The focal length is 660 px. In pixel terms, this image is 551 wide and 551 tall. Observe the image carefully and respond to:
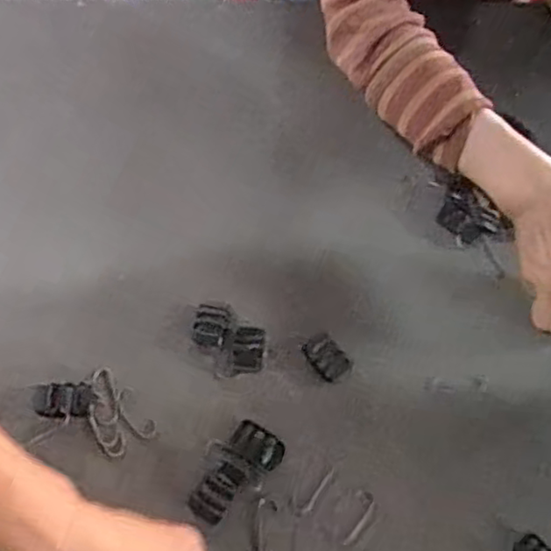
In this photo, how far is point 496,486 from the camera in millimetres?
459

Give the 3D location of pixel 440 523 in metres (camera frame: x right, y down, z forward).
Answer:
(0.111, 0.168, 0.445)

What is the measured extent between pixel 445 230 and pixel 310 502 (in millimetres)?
265

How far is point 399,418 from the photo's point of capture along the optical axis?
19.03 inches

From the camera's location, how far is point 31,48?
0.711 m

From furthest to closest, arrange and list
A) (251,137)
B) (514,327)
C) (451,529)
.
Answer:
1. (251,137)
2. (514,327)
3. (451,529)

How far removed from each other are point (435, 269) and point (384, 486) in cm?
19.3

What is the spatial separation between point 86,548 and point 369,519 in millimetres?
208

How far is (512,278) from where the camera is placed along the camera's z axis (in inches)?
21.41

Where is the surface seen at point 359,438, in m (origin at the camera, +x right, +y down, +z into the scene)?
(0.060, 0.116, 0.471)

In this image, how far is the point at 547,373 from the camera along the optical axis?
0.512 m

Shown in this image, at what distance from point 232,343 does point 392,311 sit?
0.133 meters

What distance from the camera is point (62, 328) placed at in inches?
19.78

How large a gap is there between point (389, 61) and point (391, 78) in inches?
0.54

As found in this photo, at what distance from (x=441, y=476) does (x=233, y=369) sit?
16.8 cm

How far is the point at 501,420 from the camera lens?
1.599ft

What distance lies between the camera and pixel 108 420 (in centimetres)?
46.9

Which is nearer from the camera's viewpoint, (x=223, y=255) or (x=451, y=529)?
(x=451, y=529)

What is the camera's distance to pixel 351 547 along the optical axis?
0.435m

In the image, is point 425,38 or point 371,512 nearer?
point 371,512

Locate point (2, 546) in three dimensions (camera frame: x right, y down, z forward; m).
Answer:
(-0.122, 0.121, 0.298)

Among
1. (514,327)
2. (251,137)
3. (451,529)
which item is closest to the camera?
(451,529)

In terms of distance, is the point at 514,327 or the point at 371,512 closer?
the point at 371,512
